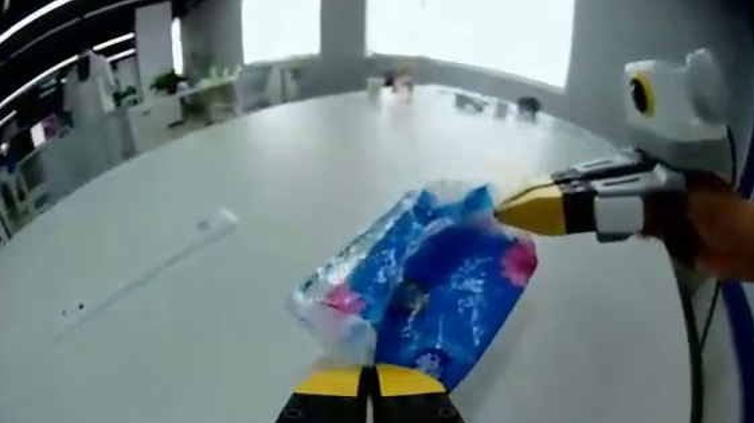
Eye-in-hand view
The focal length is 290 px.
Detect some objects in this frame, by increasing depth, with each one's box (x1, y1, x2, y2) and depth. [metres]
clear plastic packet: [286, 183, 538, 389]; 0.148 m
small black object: [454, 93, 487, 113]; 1.019 m
small black object: [517, 97, 542, 120]; 1.068 m
green potted plant: [151, 70, 185, 95]; 2.173 m

